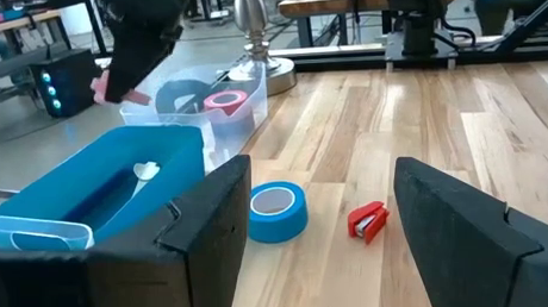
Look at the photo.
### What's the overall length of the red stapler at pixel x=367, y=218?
1.6 inches.

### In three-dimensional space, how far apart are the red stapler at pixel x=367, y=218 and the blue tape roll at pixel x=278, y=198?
3.5 inches.

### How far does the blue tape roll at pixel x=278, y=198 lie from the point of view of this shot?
15.0 inches.

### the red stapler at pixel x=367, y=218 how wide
1.1 inches.

